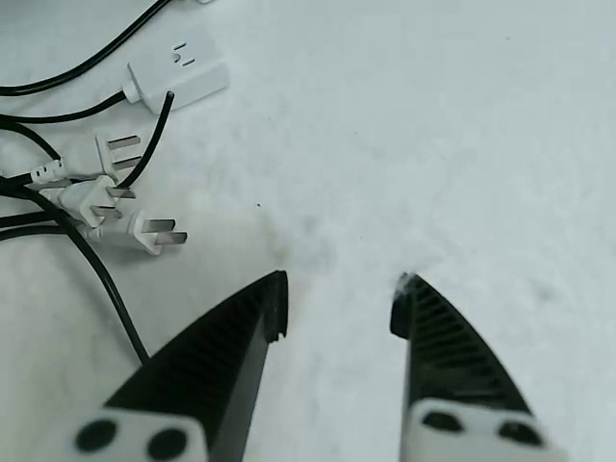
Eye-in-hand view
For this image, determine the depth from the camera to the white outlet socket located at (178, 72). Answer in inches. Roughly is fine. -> 9 inches.
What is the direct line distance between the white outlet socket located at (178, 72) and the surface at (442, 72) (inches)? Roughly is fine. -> 6 inches
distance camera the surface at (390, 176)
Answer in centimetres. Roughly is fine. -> About 22 centimetres.
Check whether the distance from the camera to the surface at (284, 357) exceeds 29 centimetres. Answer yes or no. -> No.
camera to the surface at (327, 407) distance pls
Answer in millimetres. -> Looks like 187 millimetres.
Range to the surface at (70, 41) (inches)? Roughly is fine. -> Approximately 10 inches.
